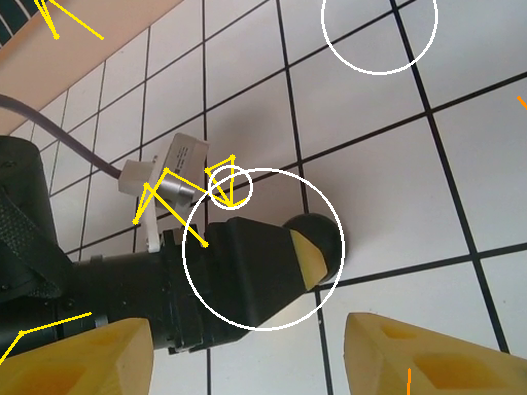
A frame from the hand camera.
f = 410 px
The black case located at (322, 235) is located 18 cm from the end effector's fingertips.
